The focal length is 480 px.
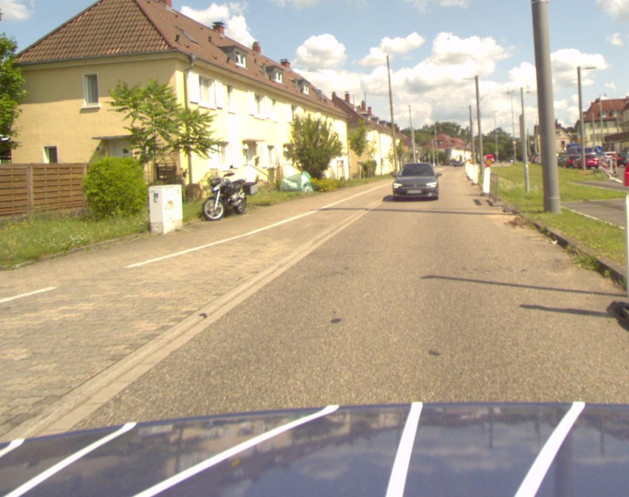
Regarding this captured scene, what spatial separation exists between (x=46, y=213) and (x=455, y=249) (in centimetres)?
1181

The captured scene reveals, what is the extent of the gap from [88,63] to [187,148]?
20.6 feet

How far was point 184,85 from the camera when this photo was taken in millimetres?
20844

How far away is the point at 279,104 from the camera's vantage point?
99.1ft

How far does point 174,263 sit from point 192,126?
1041 centimetres

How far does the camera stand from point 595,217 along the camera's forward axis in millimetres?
11354

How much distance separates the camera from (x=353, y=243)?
9877 millimetres

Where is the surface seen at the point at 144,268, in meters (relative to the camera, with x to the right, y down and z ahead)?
(-2.67, 0.26, 8.89)

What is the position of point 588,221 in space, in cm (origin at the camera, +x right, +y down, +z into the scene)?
(632, -53, 1007)

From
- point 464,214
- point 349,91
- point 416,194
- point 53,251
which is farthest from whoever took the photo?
point 349,91

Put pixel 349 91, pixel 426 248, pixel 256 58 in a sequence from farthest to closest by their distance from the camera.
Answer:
pixel 349 91, pixel 256 58, pixel 426 248

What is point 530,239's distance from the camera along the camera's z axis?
28.7 feet

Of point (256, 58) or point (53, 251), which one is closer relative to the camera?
point (53, 251)

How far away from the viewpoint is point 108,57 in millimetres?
20594

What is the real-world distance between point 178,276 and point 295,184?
59.4 ft

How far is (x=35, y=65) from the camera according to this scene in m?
21.7

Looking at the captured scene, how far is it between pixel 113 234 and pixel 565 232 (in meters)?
9.84

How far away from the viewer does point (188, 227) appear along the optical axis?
13.6 metres

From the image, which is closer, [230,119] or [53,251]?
[53,251]

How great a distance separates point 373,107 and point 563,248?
69.8 m

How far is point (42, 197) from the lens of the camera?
15417 millimetres

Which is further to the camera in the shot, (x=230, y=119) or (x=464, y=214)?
(x=230, y=119)

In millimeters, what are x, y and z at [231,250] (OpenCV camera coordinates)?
(-1491, -30, 10084)
